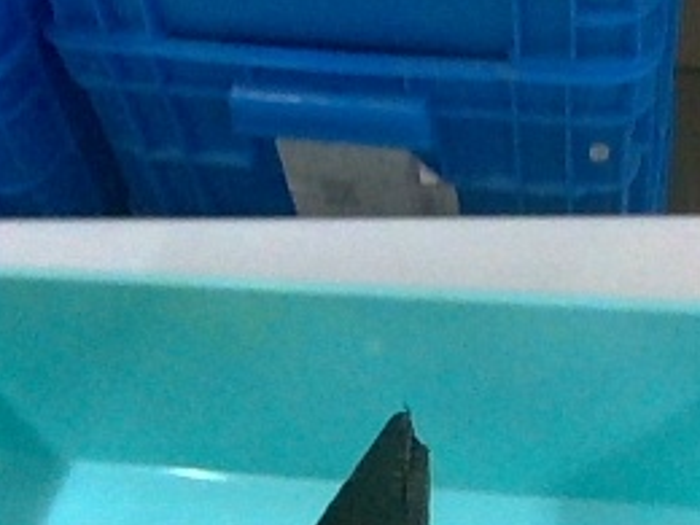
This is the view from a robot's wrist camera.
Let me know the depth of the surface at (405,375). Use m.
0.363 m.
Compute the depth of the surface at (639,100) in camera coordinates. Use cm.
50.7 cm.
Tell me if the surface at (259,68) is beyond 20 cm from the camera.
Yes.
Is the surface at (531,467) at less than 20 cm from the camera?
No.
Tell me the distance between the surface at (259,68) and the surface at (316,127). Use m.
0.041 m.
